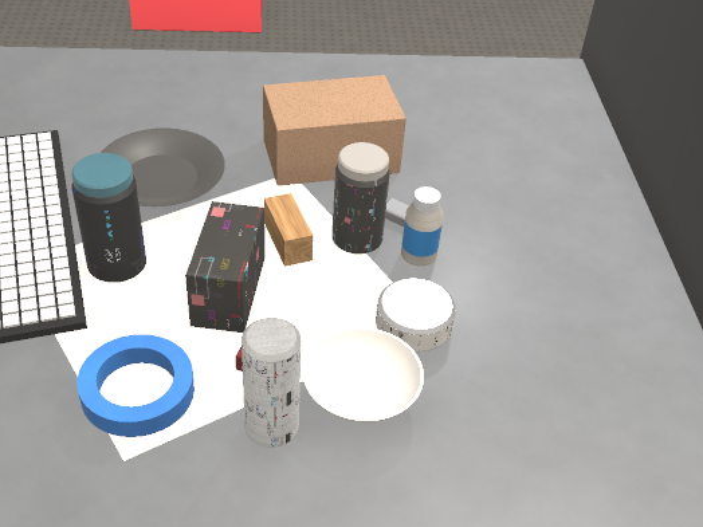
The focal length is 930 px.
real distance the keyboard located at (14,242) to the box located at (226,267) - 27.8 cm
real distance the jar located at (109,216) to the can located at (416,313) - 34.0 cm
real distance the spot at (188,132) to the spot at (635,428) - 67.4 cm
